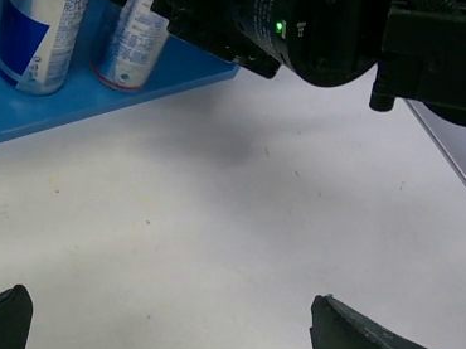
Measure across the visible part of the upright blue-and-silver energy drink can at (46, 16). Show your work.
True size ≈ 5.2 cm
Edge pixels: (2, 10), (80, 21)
Size in pixels = √((80 - 2)² + (21 - 10)²) = 79 px
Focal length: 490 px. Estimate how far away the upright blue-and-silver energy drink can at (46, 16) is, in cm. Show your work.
Depth = focal length × true size / size in pixels = 490 × 5.2 / 79 = 32.3 cm
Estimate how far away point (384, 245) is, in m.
0.480
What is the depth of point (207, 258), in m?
0.377
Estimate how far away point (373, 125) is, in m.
0.583
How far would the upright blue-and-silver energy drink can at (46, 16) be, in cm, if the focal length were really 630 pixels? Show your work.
Depth = focal length × true size / size in pixels = 630 × 5.2 / 79 = 41.5 cm
